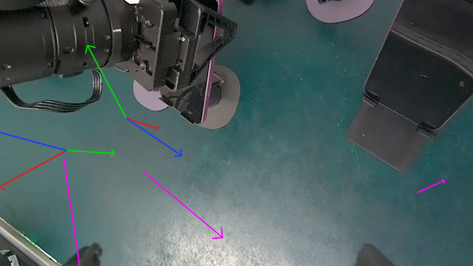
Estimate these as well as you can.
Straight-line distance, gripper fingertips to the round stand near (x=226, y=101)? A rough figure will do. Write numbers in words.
Thirty-one centimetres.
